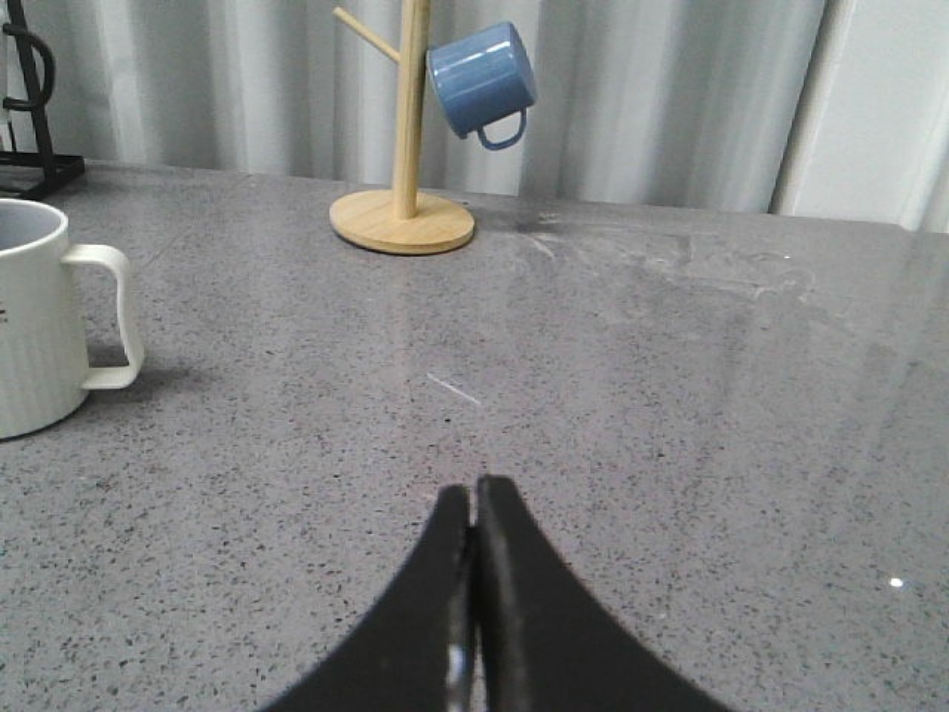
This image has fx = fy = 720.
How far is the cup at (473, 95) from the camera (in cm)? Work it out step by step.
Real size ≈ 7.3 cm
Endpoints: (442, 108), (531, 74)
Apparent size = √((531 − 442)² + (108 − 74)²) = 95 px
Depth = focal length × real size / apparent size = 720 × 7.3 / 95 = 55.3 cm
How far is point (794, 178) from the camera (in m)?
0.744
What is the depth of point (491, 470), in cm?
35.0
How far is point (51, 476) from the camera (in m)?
0.325
